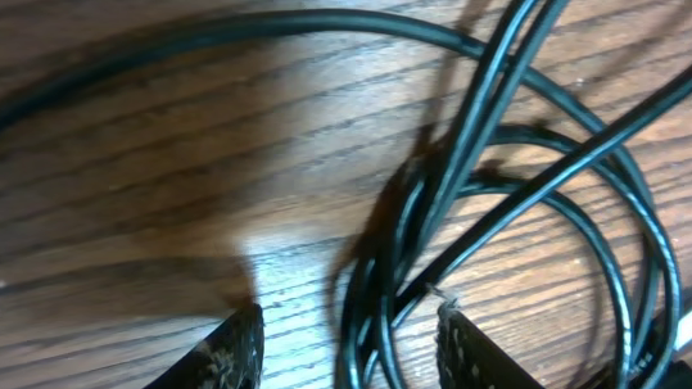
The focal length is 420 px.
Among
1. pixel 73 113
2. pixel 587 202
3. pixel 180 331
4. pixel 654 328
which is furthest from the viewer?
pixel 654 328

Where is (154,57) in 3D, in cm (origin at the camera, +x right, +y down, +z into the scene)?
(-3.4, -2.5, 7.5)

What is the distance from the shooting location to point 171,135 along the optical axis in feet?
0.267

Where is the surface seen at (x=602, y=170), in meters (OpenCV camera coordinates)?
(0.071, -0.007, 0.112)

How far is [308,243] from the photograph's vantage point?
3.88 inches

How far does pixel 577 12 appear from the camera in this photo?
0.312ft

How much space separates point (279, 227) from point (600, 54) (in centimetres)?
9.0

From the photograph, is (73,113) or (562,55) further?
(562,55)

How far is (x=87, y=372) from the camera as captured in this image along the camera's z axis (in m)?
0.096

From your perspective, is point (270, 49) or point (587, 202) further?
point (587, 202)

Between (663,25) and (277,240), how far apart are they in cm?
11.2

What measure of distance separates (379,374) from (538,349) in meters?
0.057

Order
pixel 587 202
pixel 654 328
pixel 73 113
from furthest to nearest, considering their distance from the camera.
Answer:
pixel 654 328, pixel 587 202, pixel 73 113

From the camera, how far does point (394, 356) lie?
0.360ft

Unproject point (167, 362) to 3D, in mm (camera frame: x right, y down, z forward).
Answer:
(-42, 40, 100)

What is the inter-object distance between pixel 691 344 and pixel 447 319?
14.2cm

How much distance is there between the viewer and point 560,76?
0.330 feet

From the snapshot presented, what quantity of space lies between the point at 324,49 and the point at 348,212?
3.7 centimetres

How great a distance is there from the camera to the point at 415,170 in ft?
0.325

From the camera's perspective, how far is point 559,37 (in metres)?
0.096

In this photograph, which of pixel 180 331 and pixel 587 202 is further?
pixel 587 202

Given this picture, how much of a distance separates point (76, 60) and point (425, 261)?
0.088 meters

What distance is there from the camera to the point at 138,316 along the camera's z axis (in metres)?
0.094
